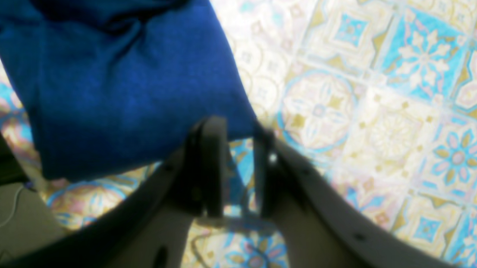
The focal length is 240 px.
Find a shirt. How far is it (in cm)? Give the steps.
Location: (123, 87)
Endpoints: (16, 92), (224, 35)
Apparent span = √((224 − 16)² + (92 − 35)²) = 216 px
Physical span ≈ 17.4 cm
Distance = focal length × physical span ÷ apparent span = 240 × 17.4 ÷ 216 = 19.3 cm
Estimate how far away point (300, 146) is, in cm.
24.8
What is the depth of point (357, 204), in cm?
26.3
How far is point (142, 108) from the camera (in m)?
0.193
